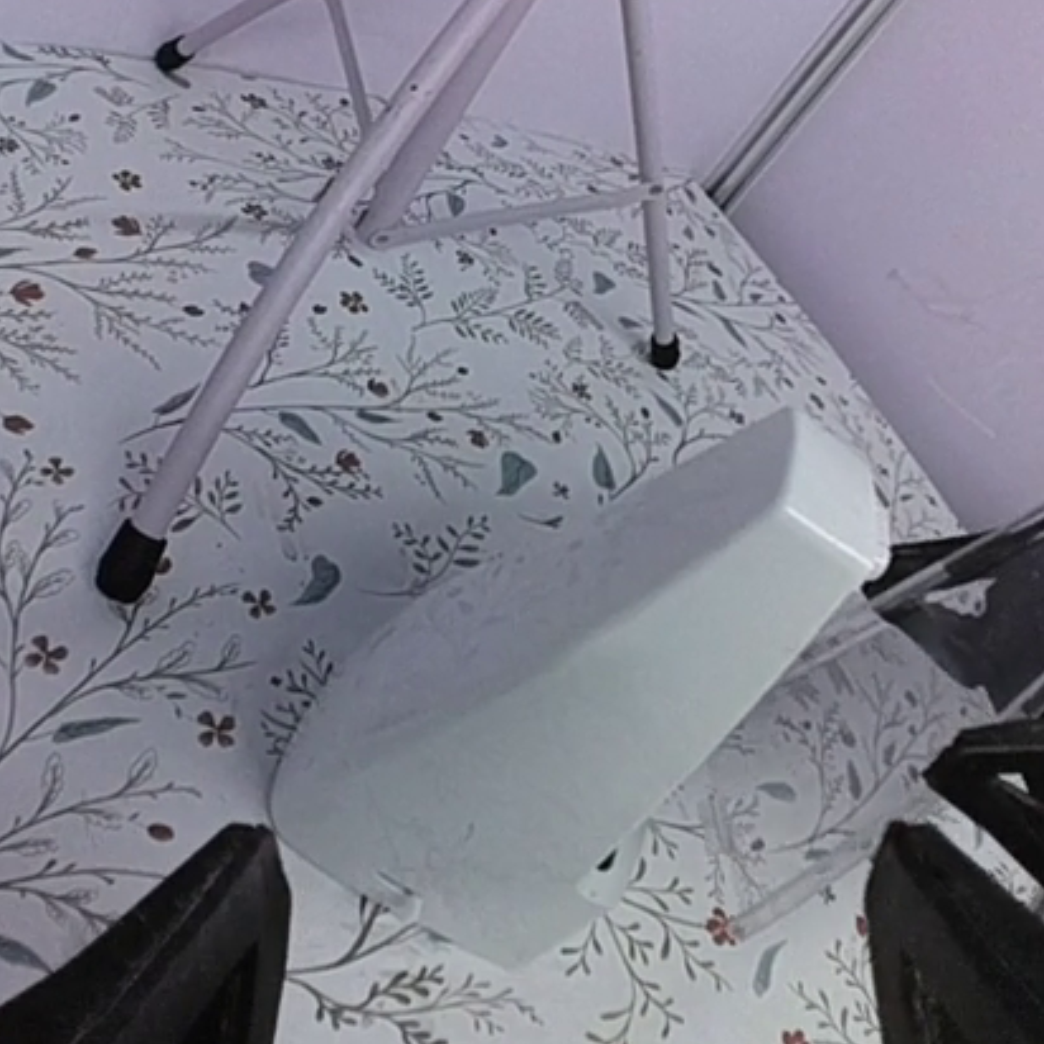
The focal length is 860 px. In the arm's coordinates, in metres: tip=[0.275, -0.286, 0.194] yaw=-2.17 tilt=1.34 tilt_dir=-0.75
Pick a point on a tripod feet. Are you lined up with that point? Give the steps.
Tripod feet: pixel (130, 563)
Where the gripper would land if lowered vertically: (226, 1020)
Error right in the image ~ -0.069 m
Error up in the image ~ 0.130 m
Image right, in the arm's axes = (cos(yaw), sin(yaw)) = (cos(-2.17), sin(-2.17)) = (-0.564, -0.826)
Image up, in the arm's axes = (-sin(yaw), cos(yaw)) = (0.826, -0.564)
Move = error right * image right + error up * image up = -0.069 * (-0.564, -0.826) + 0.130 * (0.826, -0.564) = (0.146, -0.016) m
New position = tip + move = (0.275, -0.286) + (0.146, -0.016) = (0.421, -0.302) m
Distance to move = sqrt(0.146**2 + (-0.016)**2) = 0.147 m
Lined up (within 0.02 m)? 0.147 >= 0.02, so no
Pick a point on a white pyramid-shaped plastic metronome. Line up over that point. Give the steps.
White pyramid-shaped plastic metronome: pixel (472, 776)
Where the gripper would land if lowered vertically: (226, 1020)
Error right in the image ~ 0.032 m
Error up in the image ~ 0.062 m
Image right, in the arm's axes = (cos(yaw), sin(yaw)) = (cos(-2.17), sin(-2.17)) = (-0.564, -0.826)
Image up, in the arm's axes = (-sin(yaw), cos(yaw)) = (0.826, -0.564)
Move = error right * image right + error up * image up = 0.032 * (-0.564, -0.826) + 0.062 * (0.826, -0.564) = (0.033, -0.061) m
New position = tip + move = (0.275, -0.286) + (0.033, -0.061) = (0.308, -0.347) m
Distance to move = sqrt(0.033**2 + (-0.061)**2) = 0.069 m
Lined up to begin with (within 0.02 m)? 0.069 >= 0.02, so no
